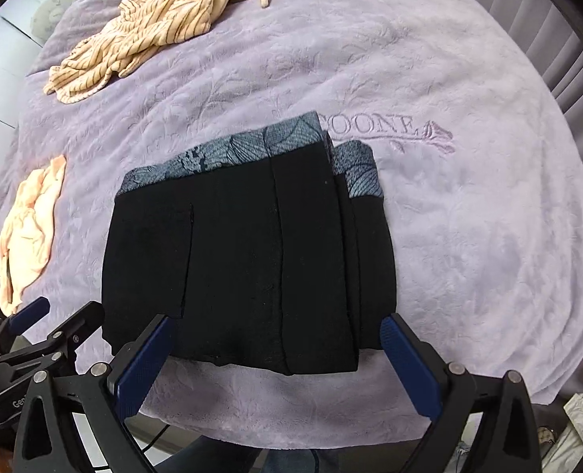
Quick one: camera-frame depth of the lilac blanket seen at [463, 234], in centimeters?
Maybe 18.8 centimeters.
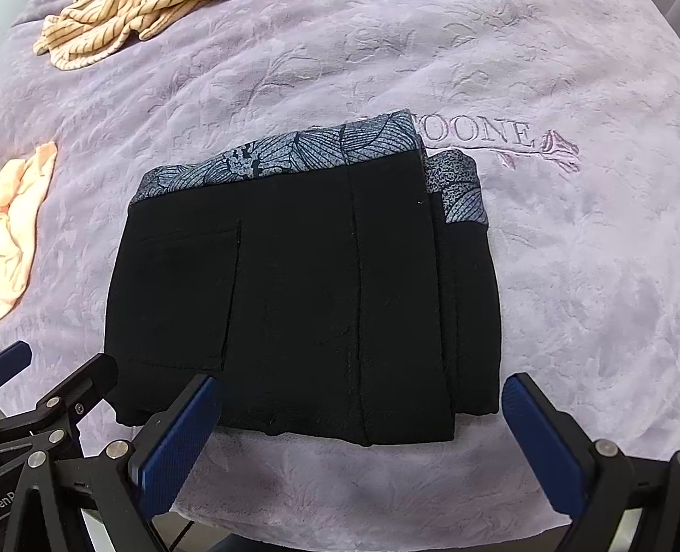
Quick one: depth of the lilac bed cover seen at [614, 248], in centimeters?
Maybe 19.7 centimeters.
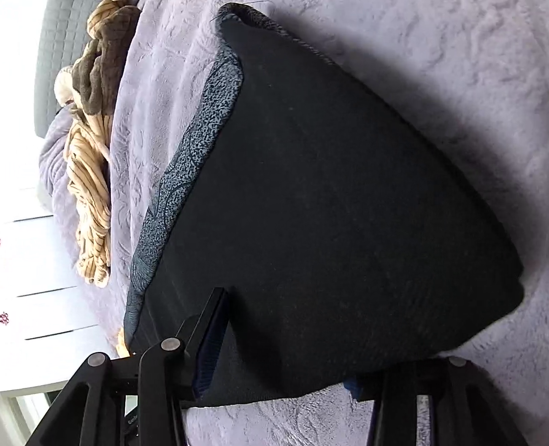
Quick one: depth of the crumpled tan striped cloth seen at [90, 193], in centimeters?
Maybe 50.8 centimeters.
